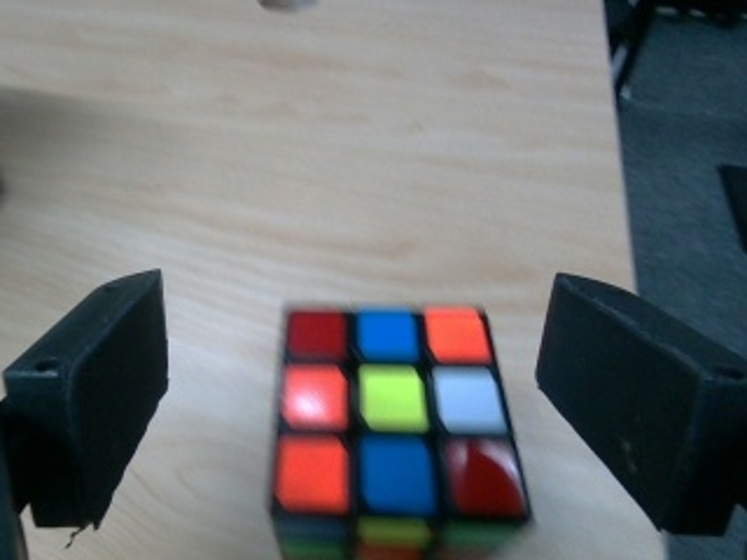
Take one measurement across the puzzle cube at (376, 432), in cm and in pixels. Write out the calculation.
Physical size ≈ 5.3 cm
Edge pixels: (276, 432), (510, 432)
Size in the image = 510 − 276 = 234 px
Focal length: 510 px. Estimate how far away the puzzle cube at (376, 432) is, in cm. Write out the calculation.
Distance from the camera = focal length × physical size ÷ size in the image = 510 × 5.3 ÷ 234 = 11.6 cm
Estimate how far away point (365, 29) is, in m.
0.387
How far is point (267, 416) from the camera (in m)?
0.181
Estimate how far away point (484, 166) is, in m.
0.269
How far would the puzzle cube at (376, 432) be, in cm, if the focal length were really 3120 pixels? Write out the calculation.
Distance from the camera = focal length × physical size ÷ size in the image = 3120 × 5.3 ÷ 234 = 70.7 cm
